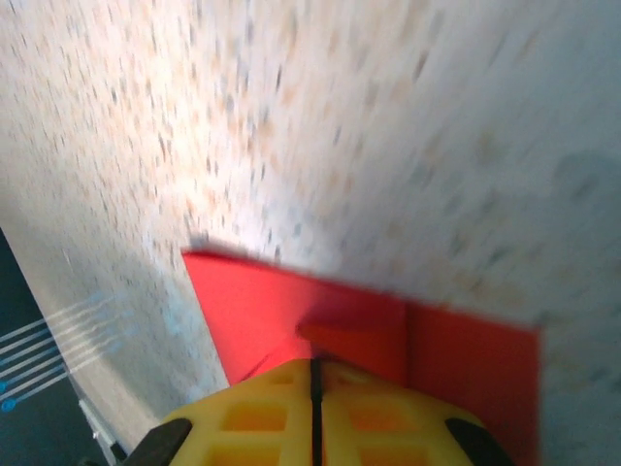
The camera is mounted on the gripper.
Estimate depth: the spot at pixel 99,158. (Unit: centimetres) 14.6 cm
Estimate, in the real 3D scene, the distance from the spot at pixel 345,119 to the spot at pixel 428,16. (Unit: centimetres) 1.9 cm
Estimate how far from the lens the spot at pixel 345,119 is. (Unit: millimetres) 61 mm
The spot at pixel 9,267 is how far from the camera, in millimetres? 554 mm
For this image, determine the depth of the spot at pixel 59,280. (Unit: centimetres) 32.6 cm
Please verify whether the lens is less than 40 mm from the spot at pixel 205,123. No
